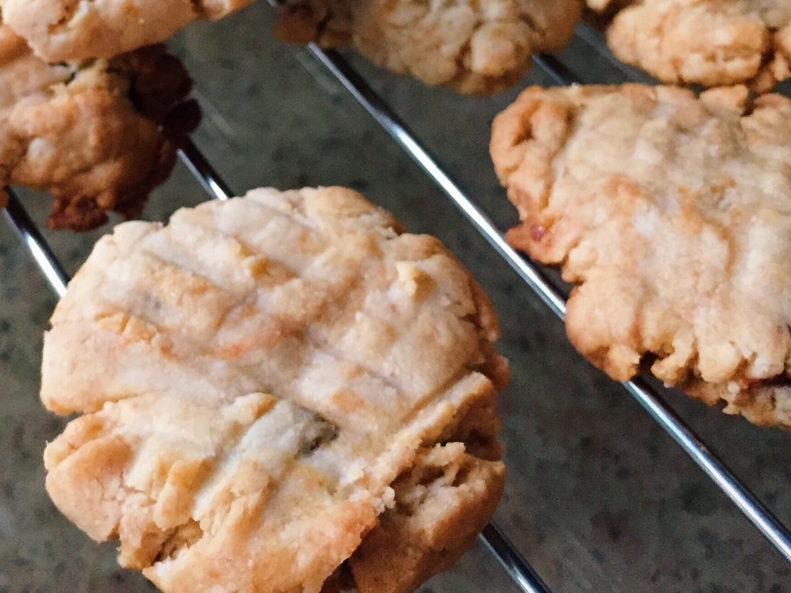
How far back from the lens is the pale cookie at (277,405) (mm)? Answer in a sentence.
In camera coordinates, the pale cookie at (277,405) has a depth of 221 millimeters.
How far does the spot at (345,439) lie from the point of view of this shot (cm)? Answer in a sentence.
From the lens, the spot at (345,439) is about 22 centimeters away.
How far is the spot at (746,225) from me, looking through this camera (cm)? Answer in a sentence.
The distance between the lens and the spot at (746,225) is 23 centimeters.
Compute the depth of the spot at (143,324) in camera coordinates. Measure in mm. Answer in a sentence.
Relative to the camera, the spot at (143,324) sits at a depth of 228 millimeters.
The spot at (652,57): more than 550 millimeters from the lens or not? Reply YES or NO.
NO
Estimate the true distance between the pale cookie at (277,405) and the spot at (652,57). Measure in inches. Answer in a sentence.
The distance of the pale cookie at (277,405) from the spot at (652,57) is about 3 inches.
